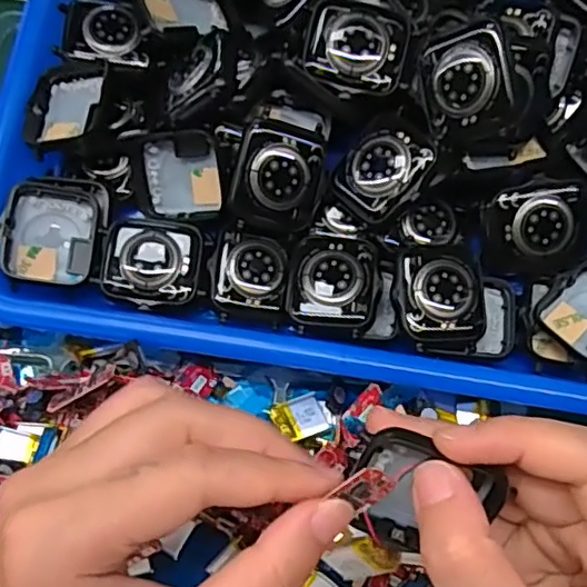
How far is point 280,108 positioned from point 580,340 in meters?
0.161

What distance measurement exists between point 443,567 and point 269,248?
6.17 inches

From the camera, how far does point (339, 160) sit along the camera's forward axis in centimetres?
28.5

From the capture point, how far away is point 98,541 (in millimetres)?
151

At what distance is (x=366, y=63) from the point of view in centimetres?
27.4

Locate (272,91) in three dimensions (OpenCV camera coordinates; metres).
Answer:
(-0.008, -0.083, 0.291)

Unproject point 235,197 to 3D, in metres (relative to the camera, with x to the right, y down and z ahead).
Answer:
(-0.023, -0.037, 0.275)

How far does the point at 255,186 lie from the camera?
0.893ft

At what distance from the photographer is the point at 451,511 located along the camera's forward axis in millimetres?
167

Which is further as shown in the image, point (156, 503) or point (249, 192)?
point (249, 192)

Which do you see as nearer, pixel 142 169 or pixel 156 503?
pixel 156 503

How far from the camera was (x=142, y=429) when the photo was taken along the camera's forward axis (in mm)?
178

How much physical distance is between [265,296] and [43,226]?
9.9 centimetres

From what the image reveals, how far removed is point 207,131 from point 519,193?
129 millimetres

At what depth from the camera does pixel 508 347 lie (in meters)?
0.271

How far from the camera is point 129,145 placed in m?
0.295

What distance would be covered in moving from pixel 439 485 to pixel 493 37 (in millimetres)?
171

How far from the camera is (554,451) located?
6.44 inches

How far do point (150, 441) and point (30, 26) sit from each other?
0.693 ft

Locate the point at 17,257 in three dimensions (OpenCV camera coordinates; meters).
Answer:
(-0.113, -0.013, 0.277)
